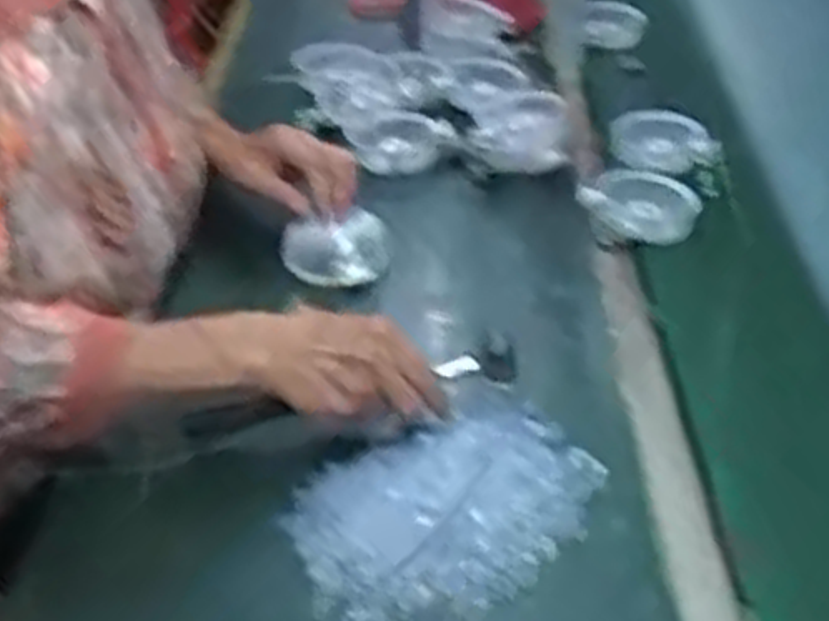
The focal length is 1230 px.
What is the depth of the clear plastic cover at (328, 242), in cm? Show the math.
Opposite edges: (279, 247), (389, 247)
Actual size ≈ 10.2 cm
Size in the image = 389 - 279 = 110 px
Depth = focal length · actual size / size in the image = 1230 · 10.2 / 110 = 114.1 cm
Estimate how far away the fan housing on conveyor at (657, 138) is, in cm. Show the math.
Opposite edges: (608, 130), (718, 152)
Actual size ≈ 12.5 cm
Size in the image = √((718 - 608)² + (152 - 130)²) = 112 px
Depth = focal length · actual size / size in the image = 1230 · 12.5 / 112 = 137.3 cm
